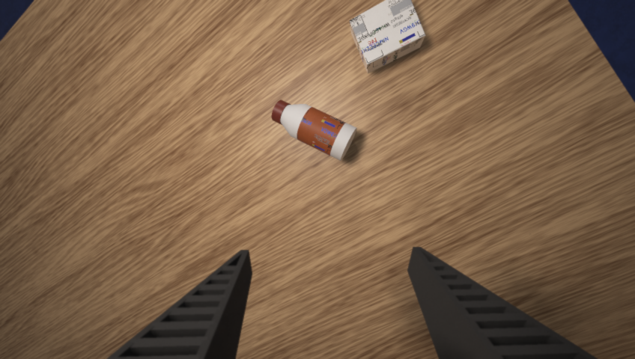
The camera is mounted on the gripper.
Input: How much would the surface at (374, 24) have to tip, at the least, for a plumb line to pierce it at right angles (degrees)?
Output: 0
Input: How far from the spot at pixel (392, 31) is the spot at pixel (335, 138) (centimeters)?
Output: 13.9
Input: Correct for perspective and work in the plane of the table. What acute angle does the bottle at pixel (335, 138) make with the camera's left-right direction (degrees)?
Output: 26
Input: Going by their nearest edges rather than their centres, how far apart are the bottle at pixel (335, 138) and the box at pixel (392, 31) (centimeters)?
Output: 7.1
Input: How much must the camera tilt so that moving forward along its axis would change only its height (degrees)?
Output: 13
